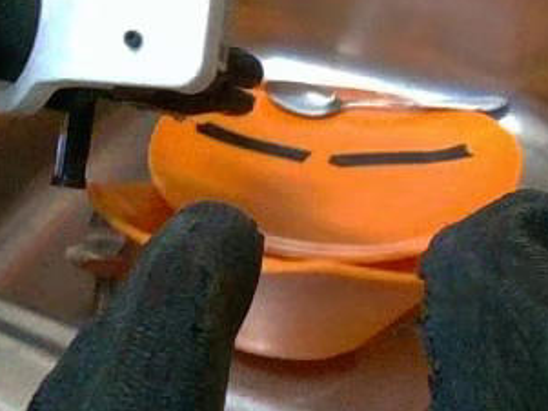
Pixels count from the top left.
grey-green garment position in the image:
Not found.
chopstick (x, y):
Can't see any chopstick.
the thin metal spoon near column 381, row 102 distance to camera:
50.2 centimetres.
